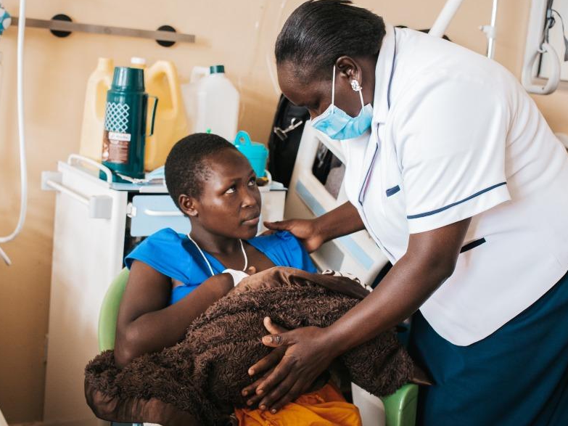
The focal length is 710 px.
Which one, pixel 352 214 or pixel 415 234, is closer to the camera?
pixel 415 234

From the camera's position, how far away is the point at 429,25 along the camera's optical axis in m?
2.92

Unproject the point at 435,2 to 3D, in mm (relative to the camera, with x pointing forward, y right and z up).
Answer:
(2910, 619, 859)

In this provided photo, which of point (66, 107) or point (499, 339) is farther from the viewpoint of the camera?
point (66, 107)

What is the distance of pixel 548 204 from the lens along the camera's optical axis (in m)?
1.34

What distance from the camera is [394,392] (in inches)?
56.6

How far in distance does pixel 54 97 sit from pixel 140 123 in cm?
48

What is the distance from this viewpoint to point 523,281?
135 cm

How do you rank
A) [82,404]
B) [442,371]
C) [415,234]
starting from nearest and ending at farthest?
1. [415,234]
2. [442,371]
3. [82,404]

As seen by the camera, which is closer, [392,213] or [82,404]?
[392,213]

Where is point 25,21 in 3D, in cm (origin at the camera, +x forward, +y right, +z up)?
(226, -82, 61)

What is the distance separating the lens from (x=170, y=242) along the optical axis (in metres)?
1.58

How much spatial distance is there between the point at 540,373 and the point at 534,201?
0.34 metres

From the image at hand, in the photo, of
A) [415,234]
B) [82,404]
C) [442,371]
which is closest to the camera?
[415,234]

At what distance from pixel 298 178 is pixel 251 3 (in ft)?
2.37

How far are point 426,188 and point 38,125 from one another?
1632 millimetres

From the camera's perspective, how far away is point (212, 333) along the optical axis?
129 cm

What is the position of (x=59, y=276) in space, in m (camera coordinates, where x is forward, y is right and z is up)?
(2.38, -0.75, -0.21)

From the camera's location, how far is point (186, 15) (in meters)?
2.52

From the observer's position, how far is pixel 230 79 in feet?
8.71

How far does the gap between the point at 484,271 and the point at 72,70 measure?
1.61 m

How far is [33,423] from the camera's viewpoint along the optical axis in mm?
2590

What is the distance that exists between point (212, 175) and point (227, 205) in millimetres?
76
